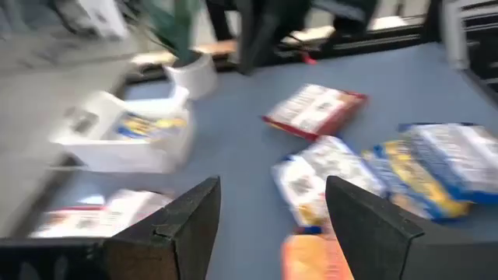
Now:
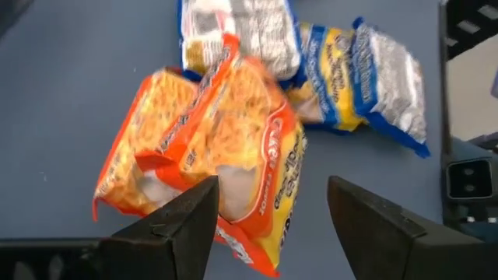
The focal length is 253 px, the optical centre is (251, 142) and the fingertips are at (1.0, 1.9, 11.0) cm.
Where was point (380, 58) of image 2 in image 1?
[443, 144]
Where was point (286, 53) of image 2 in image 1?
[367, 182]
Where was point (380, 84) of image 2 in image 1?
[460, 166]
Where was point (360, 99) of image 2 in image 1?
[452, 186]
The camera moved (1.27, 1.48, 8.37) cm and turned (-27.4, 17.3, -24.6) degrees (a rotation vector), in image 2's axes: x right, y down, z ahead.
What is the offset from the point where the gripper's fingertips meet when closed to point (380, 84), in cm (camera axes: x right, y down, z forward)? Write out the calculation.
Match in image 1: (460, 166)
Lens distortion: small, but there's too little parallax to triangulate reliably
Depth by eye: about 23.8 cm
Right of the camera: about 12.3 cm
Down from the camera: about -5.5 cm
From the fingertips = (right, down, depth) - fingertips = (12.3, -5.5, 23.8) - (1.0, 1.9, 11.0) = (11.3, -7.4, 12.8) cm
Between the fingers? no
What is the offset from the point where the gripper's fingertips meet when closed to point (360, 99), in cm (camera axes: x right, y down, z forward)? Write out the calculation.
Match in image 1: (452, 186)
Lens distortion: small, but there's too little parallax to triangulate reliably
Depth by eye: about 23.6 cm
Right of the camera: about 10.3 cm
Down from the camera: about -4.1 cm
From the fingertips = (right, down, depth) - fingertips = (10.3, -4.1, 23.6) - (1.0, 1.9, 11.0) = (9.3, -6.0, 12.6) cm
Between the fingers? no
